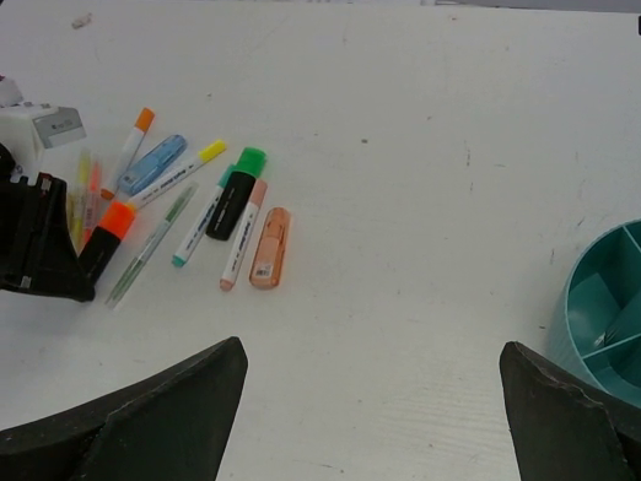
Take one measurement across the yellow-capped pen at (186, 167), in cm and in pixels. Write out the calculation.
True span ≈ 11.7 cm
Endpoints: (132, 205), (222, 142)
Apparent span = sqrt((222 - 132)^2 + (205 - 142)^2) = 110 px
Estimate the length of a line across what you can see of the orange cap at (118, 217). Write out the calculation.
True span ≈ 3.2 cm
Endpoints: (110, 232), (125, 205)
Apparent span = sqrt((125 - 110)^2 + (232 - 205)^2) = 31 px
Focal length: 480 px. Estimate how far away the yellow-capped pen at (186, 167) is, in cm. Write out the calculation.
Distance from the camera = focal length * true span / apparent span = 480 * 11.7 / 110 = 51.1 cm
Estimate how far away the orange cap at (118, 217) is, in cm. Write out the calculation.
Distance from the camera = focal length * true span / apparent span = 480 * 3.2 / 31 = 49.5 cm
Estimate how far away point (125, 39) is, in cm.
62.7
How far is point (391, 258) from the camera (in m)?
0.450
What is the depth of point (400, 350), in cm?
41.3
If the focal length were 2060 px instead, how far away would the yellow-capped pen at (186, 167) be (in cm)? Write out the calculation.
Distance from the camera = focal length * true span / apparent span = 2060 * 11.7 / 110 = 219.1 cm
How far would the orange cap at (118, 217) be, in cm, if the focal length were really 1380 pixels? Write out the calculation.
Distance from the camera = focal length * true span / apparent span = 1380 * 3.2 / 31 = 142.5 cm
